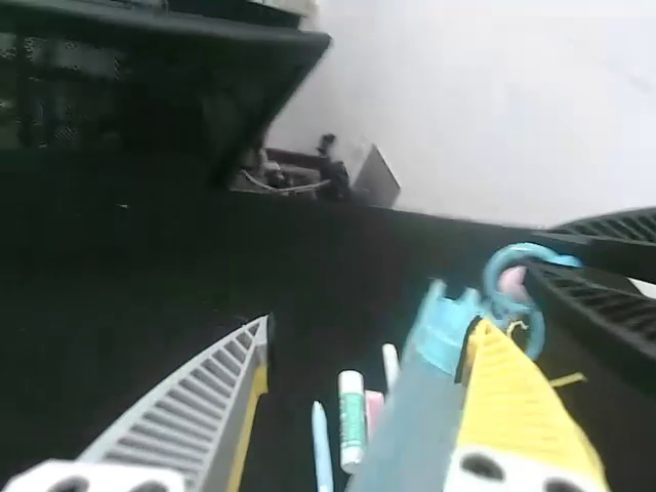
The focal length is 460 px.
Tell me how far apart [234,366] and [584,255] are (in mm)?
121

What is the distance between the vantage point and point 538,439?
0.08 m

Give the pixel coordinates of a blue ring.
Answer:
(509, 275)

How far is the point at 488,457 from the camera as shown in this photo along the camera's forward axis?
0.255ft

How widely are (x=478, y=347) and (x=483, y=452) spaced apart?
0.04 m

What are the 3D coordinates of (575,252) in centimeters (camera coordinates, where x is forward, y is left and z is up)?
(15.7, -8.7, -0.4)

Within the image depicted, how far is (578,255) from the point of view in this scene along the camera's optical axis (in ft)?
0.51

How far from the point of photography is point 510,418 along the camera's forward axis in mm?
89

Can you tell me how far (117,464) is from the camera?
73 mm

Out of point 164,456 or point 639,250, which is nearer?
point 164,456

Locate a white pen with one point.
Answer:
[391,363]

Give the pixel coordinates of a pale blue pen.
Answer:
(321,451)

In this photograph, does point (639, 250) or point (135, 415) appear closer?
point (135, 415)

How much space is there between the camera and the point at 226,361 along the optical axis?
4.18 inches

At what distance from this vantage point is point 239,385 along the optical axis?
0.10 m

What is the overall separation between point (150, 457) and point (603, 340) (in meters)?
0.12

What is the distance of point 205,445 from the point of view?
83mm

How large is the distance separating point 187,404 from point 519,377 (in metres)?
0.07

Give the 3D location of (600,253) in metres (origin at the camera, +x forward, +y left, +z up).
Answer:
(0.153, -0.093, -0.004)
